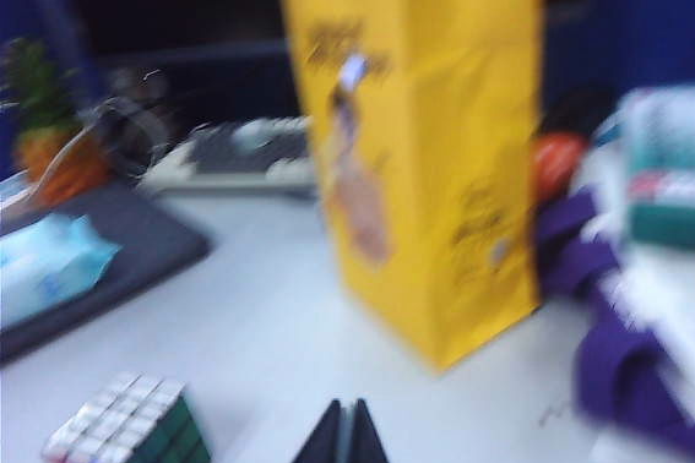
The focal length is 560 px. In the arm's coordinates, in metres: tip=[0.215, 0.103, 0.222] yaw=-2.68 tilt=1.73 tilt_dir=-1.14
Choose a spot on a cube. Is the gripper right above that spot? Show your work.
Cube: pixel (123, 434)
Going straight down, the gripper lands: below the picture
Offset right in the picture ≈ -0.174 m
Offset up in the picture ≈ 0.162 m
Picture right, in the arm's axes = (cos(yaw), sin(yaw)) = (cos(-2.68), sin(-2.68)) = (-0.895, -0.445)
Picture up, in the arm's axes = (-sin(yaw), cos(yaw)) = (0.445, -0.895)
Move = offset right × picture right + offset up × picture up = -0.174 × (-0.895, -0.445) + 0.162 × (0.445, -0.895) = (0.228, -0.068) m
Target = tip + move = (0.215, 0.103) + (0.228, -0.068) = (0.443, 0.035) m
Distance to move = √(0.228² + (-0.068)²) = 0.238 m
Lined up (within 0.02 m)? 0.238 ≥ 0.02, so no
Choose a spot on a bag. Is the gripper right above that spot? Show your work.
Bag: pixel (430, 146)
Going straight down, the gripper lands: below the picture
Offset right in the picture ≈ 0.018 m
Offset up in the picture ≈ 0.239 m
Picture right, in the arm's axes = (cos(yaw), sin(yaw)) = (cos(-2.68), sin(-2.68)) = (-0.895, -0.445)
Picture up, in the arm's axes = (-sin(yaw), cos(yaw)) = (0.445, -0.895)
Move = offset right × picture right + offset up × picture up = 0.018 × (-0.895, -0.445) + 0.239 × (0.445, -0.895) = (0.090, -0.222) m
Target = tip + move = (0.215, 0.103) + (0.090, -0.222) = (0.305, -0.119) m
Distance to move = √(0.090² + (-0.222)²) = 0.240 m
Lined up (within 0.02 m)? 0.240 ≥ 0.02, so no
